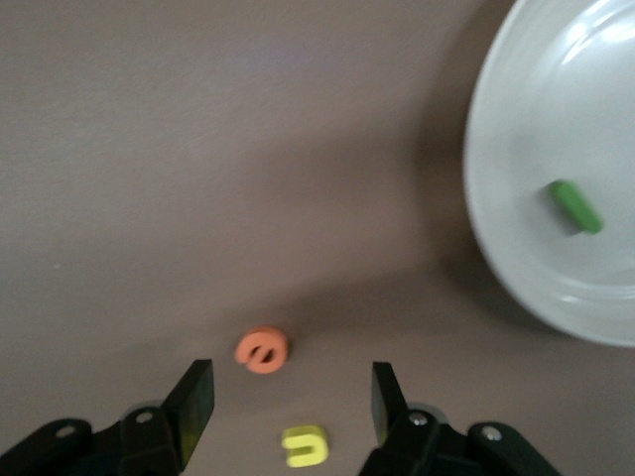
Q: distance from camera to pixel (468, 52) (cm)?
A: 17.3 cm
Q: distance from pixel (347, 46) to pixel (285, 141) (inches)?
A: 2.0 in
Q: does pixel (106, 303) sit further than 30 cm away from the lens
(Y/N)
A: N
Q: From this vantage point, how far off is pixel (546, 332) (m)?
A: 0.212 m
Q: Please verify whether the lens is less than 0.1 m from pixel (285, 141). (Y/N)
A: N
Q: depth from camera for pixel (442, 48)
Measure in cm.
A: 17.2 cm
